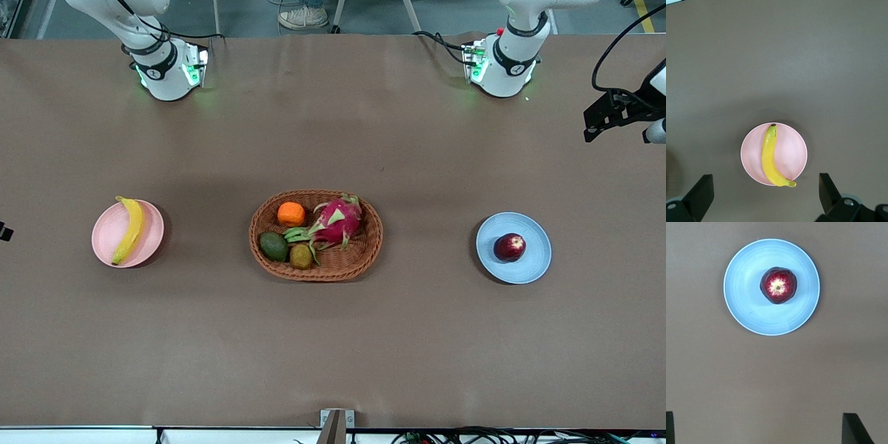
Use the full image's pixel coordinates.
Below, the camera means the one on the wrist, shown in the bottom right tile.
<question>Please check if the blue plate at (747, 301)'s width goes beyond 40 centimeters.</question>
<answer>Nope</answer>
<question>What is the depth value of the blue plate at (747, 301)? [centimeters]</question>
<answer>About 61 centimeters</answer>
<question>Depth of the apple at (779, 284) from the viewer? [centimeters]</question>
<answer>About 53 centimeters</answer>
